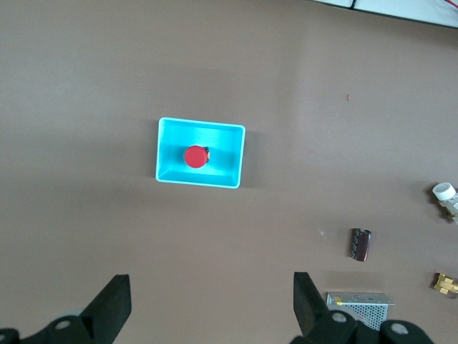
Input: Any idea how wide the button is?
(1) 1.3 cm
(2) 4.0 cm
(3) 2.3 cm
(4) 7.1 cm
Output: (2)
